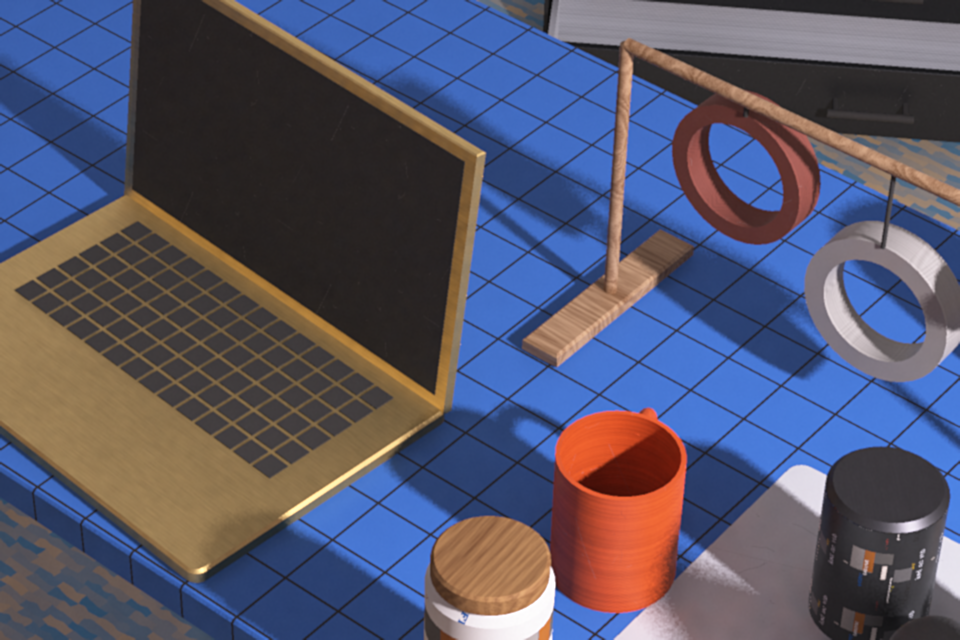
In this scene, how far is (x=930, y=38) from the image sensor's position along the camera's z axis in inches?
141.03

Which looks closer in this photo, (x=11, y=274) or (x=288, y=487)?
(x=288, y=487)

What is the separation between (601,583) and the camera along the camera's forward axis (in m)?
1.660

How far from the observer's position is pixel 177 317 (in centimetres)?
186.1

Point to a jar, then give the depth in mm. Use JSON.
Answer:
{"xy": [489, 583], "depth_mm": 1510}

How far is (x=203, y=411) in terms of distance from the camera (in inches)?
70.42

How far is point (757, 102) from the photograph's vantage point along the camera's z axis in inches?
67.26

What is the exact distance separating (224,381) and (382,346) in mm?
108

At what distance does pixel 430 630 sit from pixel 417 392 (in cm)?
29.5

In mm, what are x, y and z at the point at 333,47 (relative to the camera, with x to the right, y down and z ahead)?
(-115, -215, 2135)

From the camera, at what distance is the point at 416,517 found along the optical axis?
1736 millimetres

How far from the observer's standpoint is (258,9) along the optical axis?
2.174 m

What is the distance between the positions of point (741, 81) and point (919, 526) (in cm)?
193.2

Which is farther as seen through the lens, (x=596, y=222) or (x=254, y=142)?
(x=596, y=222)

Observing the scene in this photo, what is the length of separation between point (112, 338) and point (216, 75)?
19.2 cm

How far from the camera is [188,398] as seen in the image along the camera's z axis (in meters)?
1.800

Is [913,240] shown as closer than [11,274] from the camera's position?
Yes

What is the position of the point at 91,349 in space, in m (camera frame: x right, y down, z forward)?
(-0.263, 0.020, 1.835)
